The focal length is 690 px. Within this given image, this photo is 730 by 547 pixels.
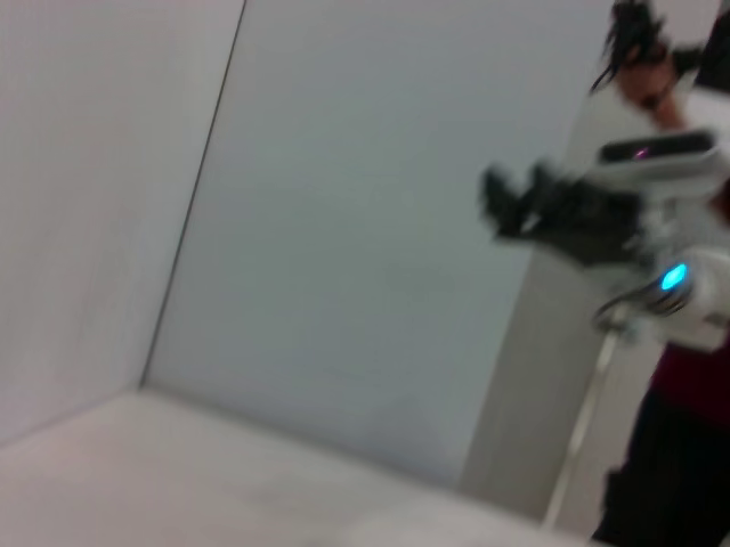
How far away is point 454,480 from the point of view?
2.640 feet

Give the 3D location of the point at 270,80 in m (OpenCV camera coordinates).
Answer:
(-0.095, -0.217, 0.770)

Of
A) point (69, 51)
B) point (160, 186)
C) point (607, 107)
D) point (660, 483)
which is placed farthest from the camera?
point (607, 107)

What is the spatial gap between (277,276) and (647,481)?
0.636m

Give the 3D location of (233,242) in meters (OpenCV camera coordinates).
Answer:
(-0.141, -0.039, 0.790)

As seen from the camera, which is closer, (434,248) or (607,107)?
(434,248)

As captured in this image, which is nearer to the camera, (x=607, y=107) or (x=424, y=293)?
(x=424, y=293)

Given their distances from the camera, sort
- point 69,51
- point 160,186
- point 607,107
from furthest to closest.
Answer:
point 607,107 > point 160,186 > point 69,51

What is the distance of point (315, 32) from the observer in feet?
2.493

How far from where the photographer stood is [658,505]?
1001mm

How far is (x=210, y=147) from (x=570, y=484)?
1.264 metres

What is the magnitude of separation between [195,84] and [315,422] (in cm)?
39.7

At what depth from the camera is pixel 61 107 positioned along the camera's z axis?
1.712 feet

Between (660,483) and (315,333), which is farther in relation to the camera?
(660,483)

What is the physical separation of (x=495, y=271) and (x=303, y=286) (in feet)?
0.707

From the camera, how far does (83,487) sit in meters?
0.574

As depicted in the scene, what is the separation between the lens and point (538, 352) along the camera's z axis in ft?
5.428

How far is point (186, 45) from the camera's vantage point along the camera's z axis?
2.222 ft

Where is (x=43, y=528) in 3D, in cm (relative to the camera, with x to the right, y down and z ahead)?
(-22.9, 18.4, 51.2)

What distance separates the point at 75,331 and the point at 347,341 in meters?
0.288

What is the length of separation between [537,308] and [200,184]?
1054mm

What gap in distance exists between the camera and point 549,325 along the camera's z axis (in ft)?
5.407

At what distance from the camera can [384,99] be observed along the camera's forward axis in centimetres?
75.8
